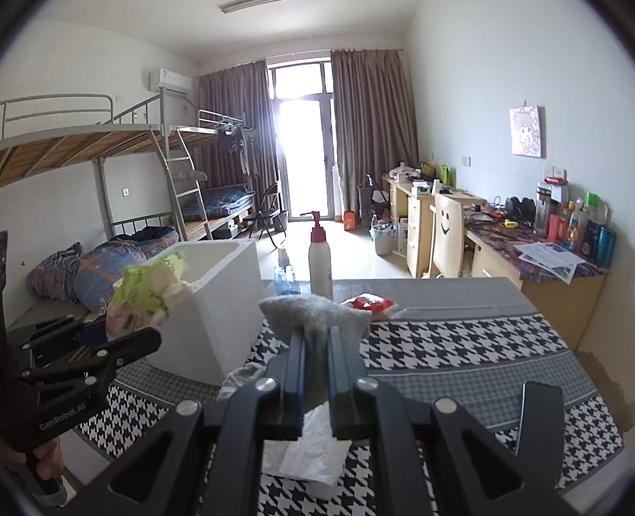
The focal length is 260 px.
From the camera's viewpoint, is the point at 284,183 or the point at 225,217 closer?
the point at 225,217

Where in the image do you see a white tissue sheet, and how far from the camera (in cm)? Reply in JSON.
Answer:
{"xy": [310, 457], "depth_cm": 19.8}

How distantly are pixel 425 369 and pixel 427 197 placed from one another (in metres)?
1.625

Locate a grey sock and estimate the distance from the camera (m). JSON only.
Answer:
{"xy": [314, 313], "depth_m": 0.118}

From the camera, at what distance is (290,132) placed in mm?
3633

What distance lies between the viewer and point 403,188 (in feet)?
7.124

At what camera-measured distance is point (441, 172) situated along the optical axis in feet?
8.276

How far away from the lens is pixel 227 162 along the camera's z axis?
12.185ft

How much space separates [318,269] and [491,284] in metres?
0.431

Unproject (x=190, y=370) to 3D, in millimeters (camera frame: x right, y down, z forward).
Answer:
(-183, 160, 312)

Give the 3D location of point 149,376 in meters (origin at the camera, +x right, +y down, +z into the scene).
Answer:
(-0.277, 0.191, 0.324)

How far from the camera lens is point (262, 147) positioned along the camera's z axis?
356.6cm

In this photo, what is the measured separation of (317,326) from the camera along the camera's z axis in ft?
0.378

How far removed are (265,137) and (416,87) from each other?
2.339 m

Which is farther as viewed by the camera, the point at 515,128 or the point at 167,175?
the point at 167,175

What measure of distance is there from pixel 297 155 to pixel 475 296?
3736 mm

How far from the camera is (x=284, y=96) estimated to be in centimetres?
342.0

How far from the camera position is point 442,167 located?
7.546ft

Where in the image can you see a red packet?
(369, 304)

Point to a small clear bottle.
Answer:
[284,272]

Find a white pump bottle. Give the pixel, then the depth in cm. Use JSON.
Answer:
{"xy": [319, 259], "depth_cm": 41.4}

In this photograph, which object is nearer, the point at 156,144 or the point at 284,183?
the point at 156,144

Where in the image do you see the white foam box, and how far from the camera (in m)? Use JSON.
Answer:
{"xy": [214, 309], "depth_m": 0.286}
